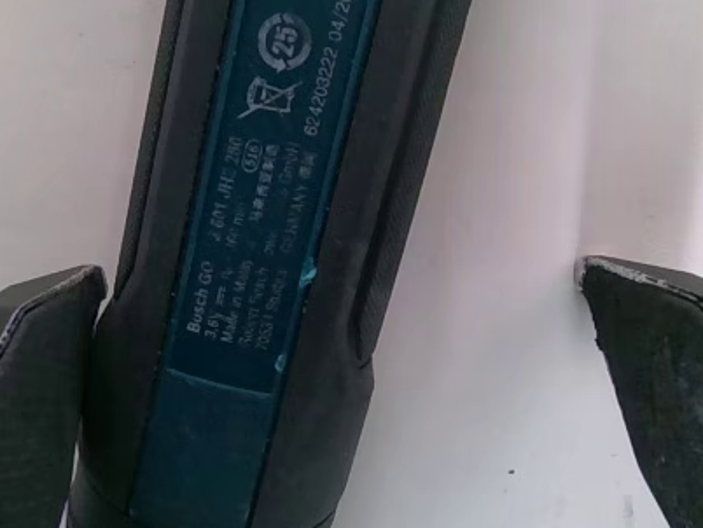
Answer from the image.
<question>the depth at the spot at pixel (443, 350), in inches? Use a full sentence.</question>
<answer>In camera coordinates, the spot at pixel (443, 350) has a depth of 4.5 inches.</answer>
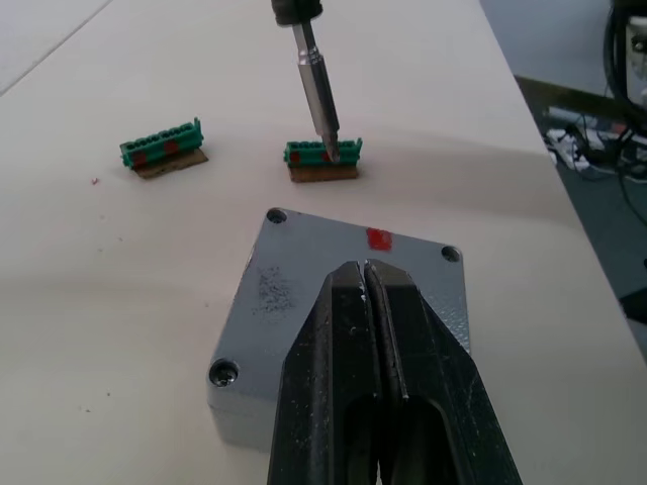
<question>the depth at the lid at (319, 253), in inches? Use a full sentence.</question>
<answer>In camera coordinates, the lid at (319, 253) has a depth of 5.3 inches.</answer>
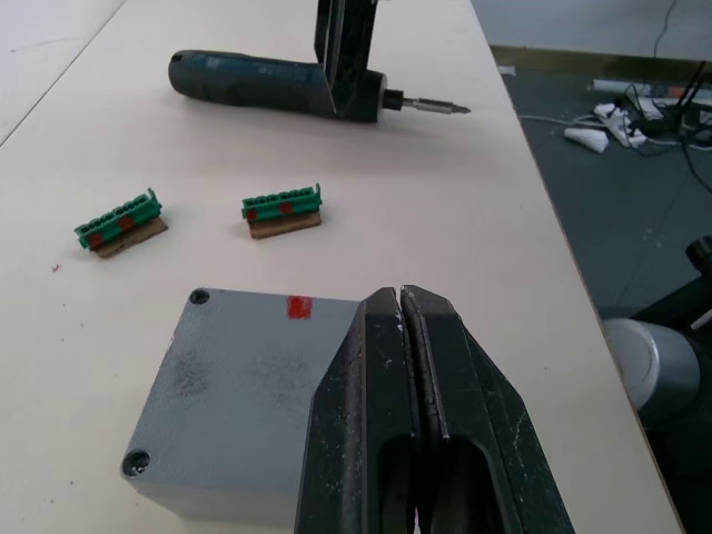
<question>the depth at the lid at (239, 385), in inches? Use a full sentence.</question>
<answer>In camera coordinates, the lid at (239, 385) has a depth of 5.4 inches.</answer>
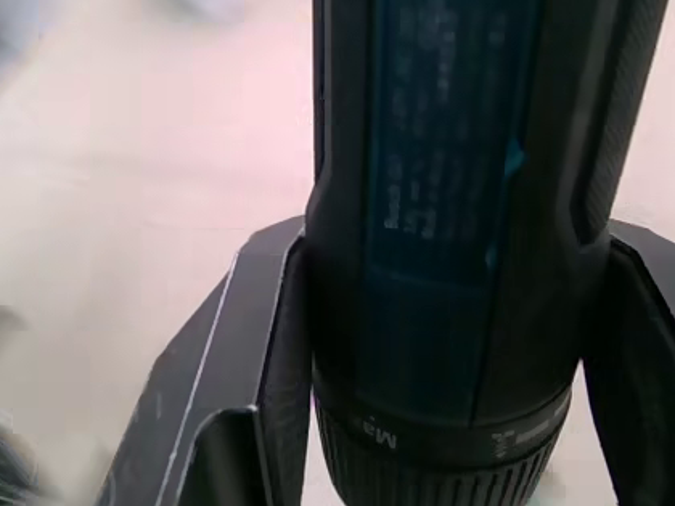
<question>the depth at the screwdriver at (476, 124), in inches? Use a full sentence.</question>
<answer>In camera coordinates, the screwdriver at (476, 124) has a depth of 2.3 inches.</answer>
